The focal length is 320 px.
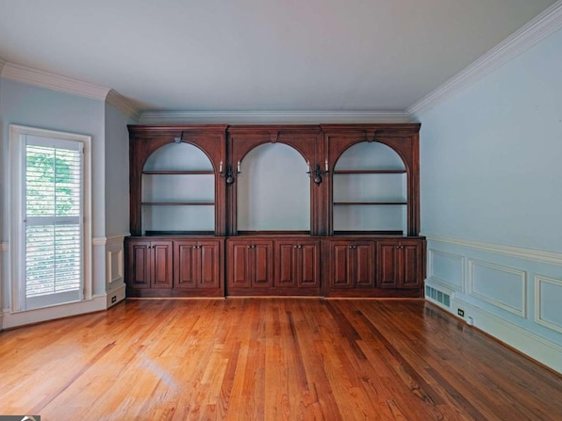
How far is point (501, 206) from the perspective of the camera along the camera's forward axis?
3244 millimetres

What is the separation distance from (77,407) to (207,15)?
2976 millimetres

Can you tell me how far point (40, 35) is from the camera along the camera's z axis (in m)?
2.83

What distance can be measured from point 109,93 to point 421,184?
15.0 feet

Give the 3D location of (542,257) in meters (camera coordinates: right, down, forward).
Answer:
(2.20, 0.40, 2.76)

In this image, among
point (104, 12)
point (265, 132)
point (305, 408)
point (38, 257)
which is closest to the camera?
point (305, 408)

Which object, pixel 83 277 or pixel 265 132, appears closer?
pixel 83 277

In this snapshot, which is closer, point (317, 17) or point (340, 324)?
point (317, 17)

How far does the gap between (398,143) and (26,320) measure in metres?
5.39

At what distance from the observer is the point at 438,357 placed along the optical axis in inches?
113

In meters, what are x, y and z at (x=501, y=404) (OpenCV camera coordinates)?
(1.46, 1.29, 2.17)

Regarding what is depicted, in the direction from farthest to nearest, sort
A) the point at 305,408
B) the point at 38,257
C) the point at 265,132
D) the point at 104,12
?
the point at 265,132 > the point at 38,257 > the point at 104,12 > the point at 305,408

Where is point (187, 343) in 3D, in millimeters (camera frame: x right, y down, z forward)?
(-924, 1308, 3151)

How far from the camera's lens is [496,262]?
10.8ft

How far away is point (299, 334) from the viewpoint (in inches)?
133

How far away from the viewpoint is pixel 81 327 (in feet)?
11.7

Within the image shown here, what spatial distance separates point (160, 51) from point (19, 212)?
234 centimetres

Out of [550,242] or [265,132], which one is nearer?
[550,242]

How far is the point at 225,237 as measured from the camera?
15.7 ft

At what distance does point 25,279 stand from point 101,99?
235 cm

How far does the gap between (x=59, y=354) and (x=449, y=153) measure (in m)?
4.81

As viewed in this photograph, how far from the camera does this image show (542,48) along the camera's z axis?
2766 mm

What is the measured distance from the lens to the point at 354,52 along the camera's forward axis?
10.5 ft
